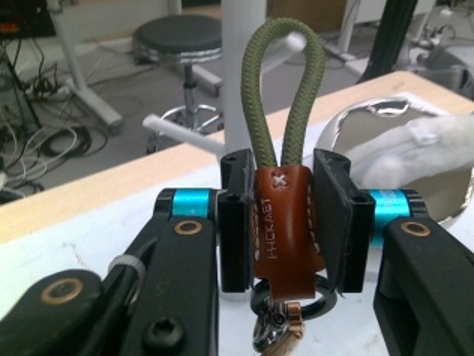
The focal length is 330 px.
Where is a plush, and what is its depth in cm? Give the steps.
Pixel: (437, 144)
Opposite edges: (419, 119), (434, 174)
Size in pixels = sqrt((434 - 419)^2 + (174 - 119)^2) = 57 px
Actual size ≈ 3.9 cm
Depth = focal length * actual size / size in pixels = 330 * 3.9 / 57 = 22.6 cm
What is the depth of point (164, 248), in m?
0.068
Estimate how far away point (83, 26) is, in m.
1.474
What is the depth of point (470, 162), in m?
0.225
